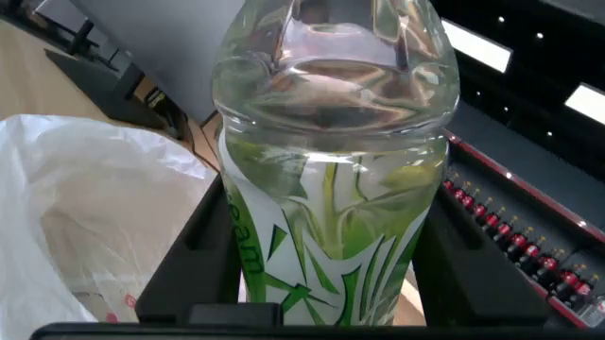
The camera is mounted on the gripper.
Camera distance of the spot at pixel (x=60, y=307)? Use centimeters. 23.9 cm.
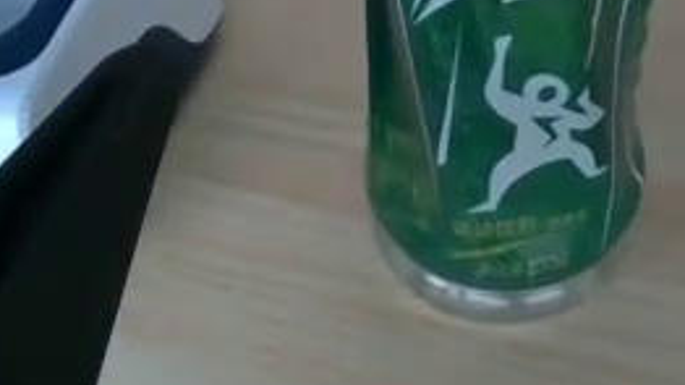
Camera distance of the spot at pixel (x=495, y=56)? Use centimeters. 15.3 cm.
